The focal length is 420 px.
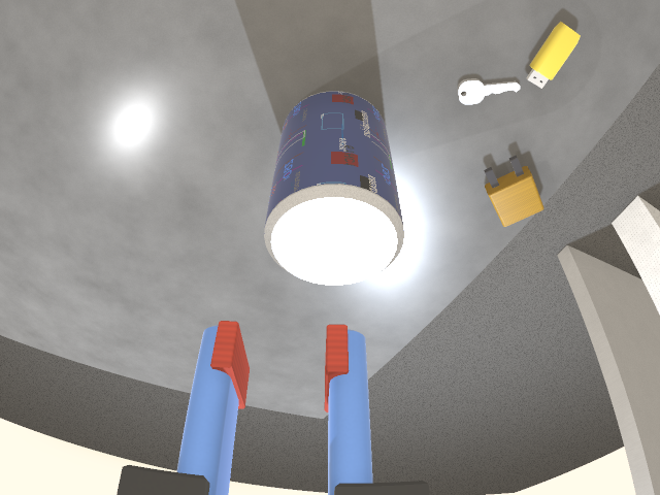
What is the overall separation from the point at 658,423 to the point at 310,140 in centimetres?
124.0

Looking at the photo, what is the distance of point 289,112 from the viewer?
11.16 inches

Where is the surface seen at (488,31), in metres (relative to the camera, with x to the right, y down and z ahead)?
(0.101, -0.138, 0.235)

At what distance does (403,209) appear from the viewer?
0.348 m

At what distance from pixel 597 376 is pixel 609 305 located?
127.4 centimetres

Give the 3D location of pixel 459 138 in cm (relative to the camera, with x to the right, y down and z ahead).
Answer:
(9.5, -8.0, 29.6)

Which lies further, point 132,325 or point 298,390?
point 298,390

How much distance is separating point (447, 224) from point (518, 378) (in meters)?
1.972

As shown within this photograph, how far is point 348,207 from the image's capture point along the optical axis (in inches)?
7.93

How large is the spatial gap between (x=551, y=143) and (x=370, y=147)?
166 millimetres

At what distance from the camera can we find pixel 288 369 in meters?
0.556

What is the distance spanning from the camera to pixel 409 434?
8.388ft

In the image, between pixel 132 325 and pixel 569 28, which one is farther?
pixel 132 325

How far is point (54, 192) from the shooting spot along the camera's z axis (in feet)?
1.087

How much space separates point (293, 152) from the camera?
0.753 feet

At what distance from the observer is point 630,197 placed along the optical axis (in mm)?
1099

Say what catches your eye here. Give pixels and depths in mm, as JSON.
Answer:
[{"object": "plug", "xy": [553, 55], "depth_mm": 233}, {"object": "key", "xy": [482, 90], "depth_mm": 263}, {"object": "can", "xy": [334, 193], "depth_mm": 197}, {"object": "charger", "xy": [514, 194], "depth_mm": 314}]
